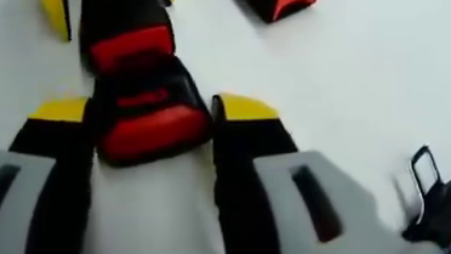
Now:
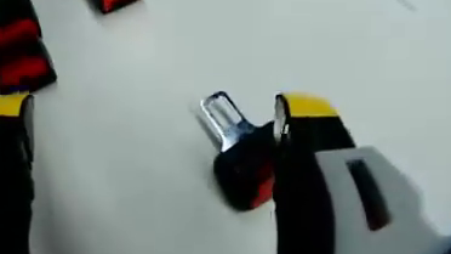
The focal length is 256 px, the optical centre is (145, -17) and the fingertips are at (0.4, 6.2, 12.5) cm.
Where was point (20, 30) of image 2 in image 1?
[141, 43]
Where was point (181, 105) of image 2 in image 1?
[383, 163]
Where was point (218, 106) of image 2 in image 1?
[423, 166]
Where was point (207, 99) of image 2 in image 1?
[415, 156]
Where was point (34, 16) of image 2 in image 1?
[165, 20]
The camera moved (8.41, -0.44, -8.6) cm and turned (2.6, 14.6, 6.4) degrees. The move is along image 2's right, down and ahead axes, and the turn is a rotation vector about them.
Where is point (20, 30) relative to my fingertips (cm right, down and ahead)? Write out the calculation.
Match in image 1: (141, 43)
Lens distortion: too large to triangulate
Depth by eye ≈ 21.3 cm
Right of the camera ≈ -11.6 cm
Down from the camera ≈ 4.4 cm
Offset = (right, down, depth) - fingertips = (-11.6, 4.4, 21.3) - (0.4, 6.2, 12.5) = (-12.0, -1.8, 8.8) cm
Between the fingers? no
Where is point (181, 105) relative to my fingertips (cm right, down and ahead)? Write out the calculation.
Match in image 1: (383, 163)
Lens distortion: too large to triangulate
Depth by eye ≈ 17.3 cm
Right of the camera ≈ 2.6 cm
Down from the camera ≈ 9.0 cm
Offset = (right, down, depth) - fingertips = (2.6, 9.0, 17.3) - (0.4, 6.2, 12.5) = (2.2, 2.8, 4.8) cm
Between the fingers? no
